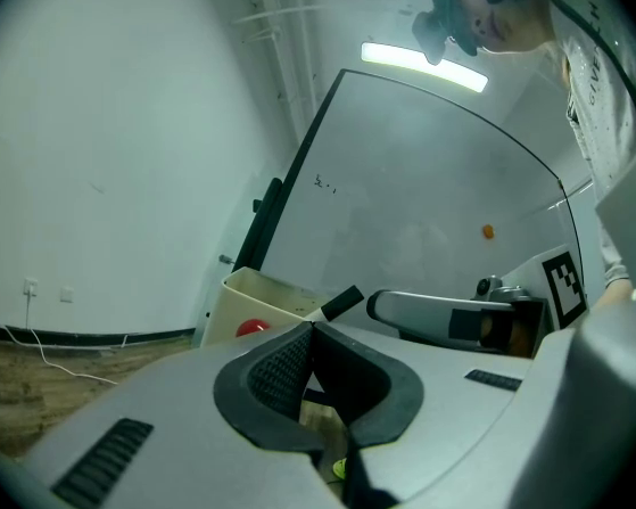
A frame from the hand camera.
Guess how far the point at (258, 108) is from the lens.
Roughly 67.0 inches from the viewpoint.
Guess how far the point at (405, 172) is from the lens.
Roughly 12.5 inches from the viewpoint.
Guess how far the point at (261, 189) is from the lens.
Roughly 95.6 inches from the viewpoint.
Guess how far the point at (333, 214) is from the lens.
Roughly 11.4 inches from the viewpoint.
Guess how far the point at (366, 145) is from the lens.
Roughly 13.0 inches from the viewpoint.
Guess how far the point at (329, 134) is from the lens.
Roughly 13.1 inches from the viewpoint.
